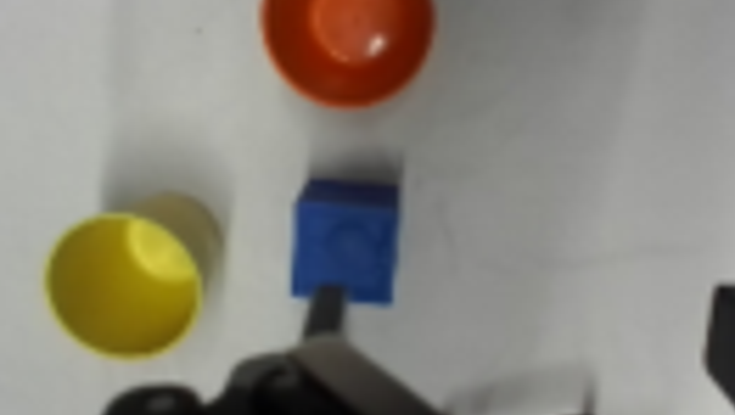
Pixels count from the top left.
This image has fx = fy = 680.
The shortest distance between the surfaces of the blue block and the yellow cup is 4.1 cm.
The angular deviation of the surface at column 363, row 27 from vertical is 89°.
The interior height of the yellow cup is 7.6 cm.
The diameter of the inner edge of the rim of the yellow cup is 7.4 cm.
